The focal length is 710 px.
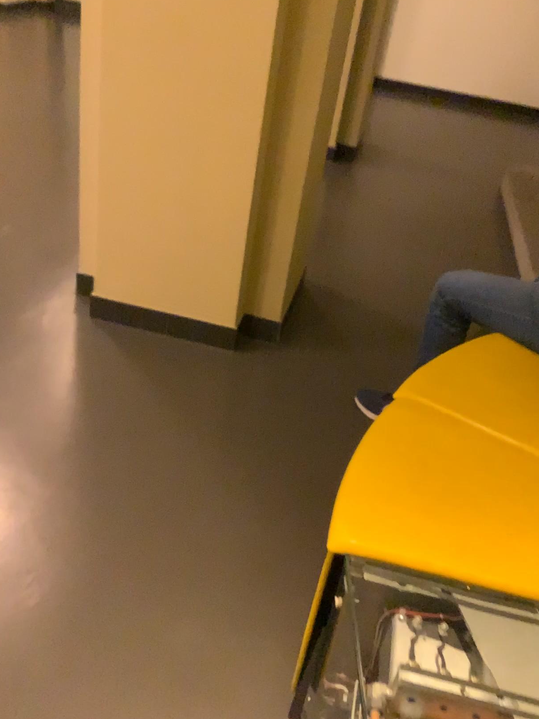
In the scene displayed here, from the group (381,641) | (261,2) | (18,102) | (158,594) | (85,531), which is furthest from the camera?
(18,102)

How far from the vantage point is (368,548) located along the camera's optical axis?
3.93ft

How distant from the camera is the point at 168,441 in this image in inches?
83.2

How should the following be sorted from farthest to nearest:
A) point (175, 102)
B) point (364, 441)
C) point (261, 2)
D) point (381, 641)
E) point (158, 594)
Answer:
point (175, 102) > point (261, 2) > point (158, 594) > point (364, 441) > point (381, 641)

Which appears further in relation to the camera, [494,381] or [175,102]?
[175,102]

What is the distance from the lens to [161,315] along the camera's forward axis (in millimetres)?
2578

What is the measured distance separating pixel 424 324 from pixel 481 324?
6.4 inches

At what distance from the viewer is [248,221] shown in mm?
2348

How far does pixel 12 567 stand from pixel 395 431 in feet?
3.04

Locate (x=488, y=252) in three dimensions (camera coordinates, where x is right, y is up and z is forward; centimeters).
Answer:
(113, 56, 368)

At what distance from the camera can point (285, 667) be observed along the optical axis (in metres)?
1.55

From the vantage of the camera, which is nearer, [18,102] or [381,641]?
[381,641]

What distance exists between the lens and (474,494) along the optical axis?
133 cm

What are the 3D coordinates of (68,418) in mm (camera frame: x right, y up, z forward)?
(-595, -174, 2126)

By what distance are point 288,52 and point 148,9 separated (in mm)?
427

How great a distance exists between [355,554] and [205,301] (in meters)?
1.46

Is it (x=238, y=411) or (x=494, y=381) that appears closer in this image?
(x=494, y=381)

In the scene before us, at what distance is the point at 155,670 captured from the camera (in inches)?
59.0

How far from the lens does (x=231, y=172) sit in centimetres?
224

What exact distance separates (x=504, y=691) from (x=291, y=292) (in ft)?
5.91

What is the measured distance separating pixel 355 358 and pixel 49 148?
8.06 ft

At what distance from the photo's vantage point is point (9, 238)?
3.06 m

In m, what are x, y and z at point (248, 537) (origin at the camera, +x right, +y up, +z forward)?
(-0.05, -0.46, 1.85)
